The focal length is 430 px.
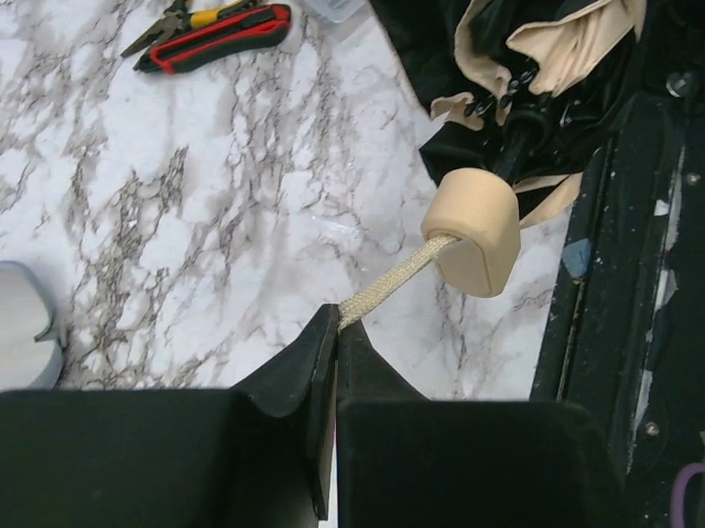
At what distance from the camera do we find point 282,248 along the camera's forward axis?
40.4 cm

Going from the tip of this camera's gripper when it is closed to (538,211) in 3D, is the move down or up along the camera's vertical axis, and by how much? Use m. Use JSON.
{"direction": "up", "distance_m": 0.045}

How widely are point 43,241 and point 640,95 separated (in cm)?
60.6

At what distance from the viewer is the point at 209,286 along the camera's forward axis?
398mm

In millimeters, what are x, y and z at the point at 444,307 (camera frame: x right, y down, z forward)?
(81, 35, 395)

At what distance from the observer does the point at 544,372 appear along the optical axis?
1.267 ft

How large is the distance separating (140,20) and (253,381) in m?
0.503

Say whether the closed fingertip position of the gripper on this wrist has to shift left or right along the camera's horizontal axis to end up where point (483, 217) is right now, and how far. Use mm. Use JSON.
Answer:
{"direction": "right", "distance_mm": 46}

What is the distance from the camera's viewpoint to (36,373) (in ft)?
1.200

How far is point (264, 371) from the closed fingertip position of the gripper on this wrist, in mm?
60

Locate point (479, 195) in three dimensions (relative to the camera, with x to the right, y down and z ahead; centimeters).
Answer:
(3.9, -2.3, 13.5)

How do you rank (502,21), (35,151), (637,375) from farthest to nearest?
(35,151), (637,375), (502,21)

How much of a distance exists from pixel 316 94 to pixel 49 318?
0.325 m

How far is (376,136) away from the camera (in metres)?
0.423

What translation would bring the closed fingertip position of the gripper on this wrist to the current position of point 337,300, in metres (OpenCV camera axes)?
(-0.010, 0.010, 0.247)

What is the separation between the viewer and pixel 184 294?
1.303 feet

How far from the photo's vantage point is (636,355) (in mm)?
386

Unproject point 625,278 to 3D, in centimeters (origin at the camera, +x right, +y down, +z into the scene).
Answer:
(25.2, 0.9, 40.0)

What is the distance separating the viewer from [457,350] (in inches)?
15.28

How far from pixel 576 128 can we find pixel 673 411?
0.332 meters

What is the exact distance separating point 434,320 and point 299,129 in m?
0.227

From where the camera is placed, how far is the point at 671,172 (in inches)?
16.36

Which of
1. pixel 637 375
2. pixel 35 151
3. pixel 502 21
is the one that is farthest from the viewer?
pixel 35 151

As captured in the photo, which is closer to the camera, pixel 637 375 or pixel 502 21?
pixel 502 21

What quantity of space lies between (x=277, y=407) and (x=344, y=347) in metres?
0.040

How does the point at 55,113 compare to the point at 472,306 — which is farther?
the point at 55,113
